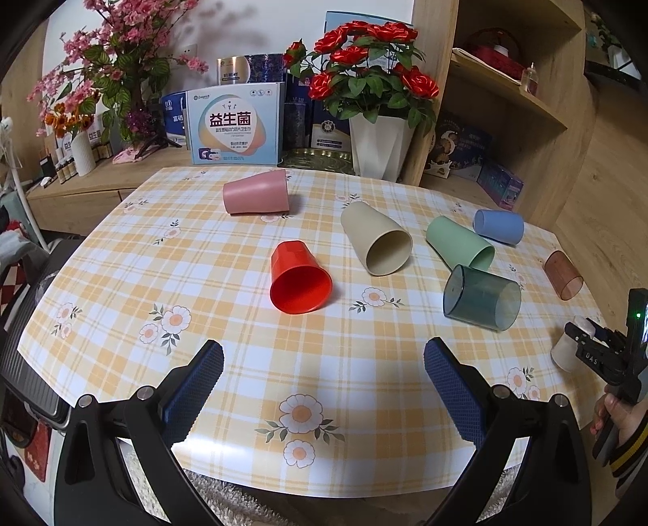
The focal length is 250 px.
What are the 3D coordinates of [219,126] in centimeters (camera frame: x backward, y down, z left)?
(-55.5, -38.8, 28.0)

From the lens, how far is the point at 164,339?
0.226 metres

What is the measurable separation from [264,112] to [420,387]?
658 millimetres

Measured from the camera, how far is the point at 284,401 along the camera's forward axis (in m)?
0.202

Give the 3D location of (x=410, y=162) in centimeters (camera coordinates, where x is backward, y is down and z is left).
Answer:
(-54.2, -26.1, -21.5)

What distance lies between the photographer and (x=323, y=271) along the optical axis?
0.823ft

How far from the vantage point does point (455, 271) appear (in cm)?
28.6

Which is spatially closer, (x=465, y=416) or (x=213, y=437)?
(x=465, y=416)

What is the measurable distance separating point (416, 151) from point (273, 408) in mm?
579

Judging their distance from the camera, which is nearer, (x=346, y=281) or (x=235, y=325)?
(x=235, y=325)

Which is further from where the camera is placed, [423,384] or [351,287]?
[351,287]

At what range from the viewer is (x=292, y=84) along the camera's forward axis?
59.5cm

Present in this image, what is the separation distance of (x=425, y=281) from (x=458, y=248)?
0.225ft

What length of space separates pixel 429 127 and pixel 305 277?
404 millimetres

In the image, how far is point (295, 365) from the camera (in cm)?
23.0

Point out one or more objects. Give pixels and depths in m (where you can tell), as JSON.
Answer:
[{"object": "white cup", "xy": [567, 352]}, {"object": "wooden shelf", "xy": [506, 121], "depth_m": 0.617}, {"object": "yellow plaid floral cloth", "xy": [202, 307], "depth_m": 0.264}]

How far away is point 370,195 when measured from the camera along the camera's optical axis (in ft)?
1.648

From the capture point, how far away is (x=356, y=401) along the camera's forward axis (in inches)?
8.20
